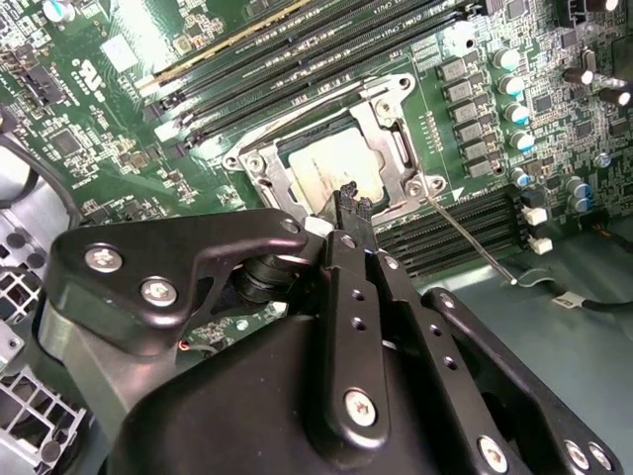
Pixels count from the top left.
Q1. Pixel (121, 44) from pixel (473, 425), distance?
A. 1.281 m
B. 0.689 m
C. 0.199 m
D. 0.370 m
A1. C. 0.199 m

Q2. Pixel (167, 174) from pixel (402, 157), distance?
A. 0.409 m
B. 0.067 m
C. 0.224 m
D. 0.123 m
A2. D. 0.123 m

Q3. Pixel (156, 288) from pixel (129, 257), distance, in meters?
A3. 0.009 m

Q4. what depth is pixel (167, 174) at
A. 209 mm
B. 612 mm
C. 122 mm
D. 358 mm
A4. A. 209 mm

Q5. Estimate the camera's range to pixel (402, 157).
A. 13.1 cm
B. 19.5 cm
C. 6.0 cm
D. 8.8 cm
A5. B. 19.5 cm

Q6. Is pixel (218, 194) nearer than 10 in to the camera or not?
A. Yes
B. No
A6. A. Yes

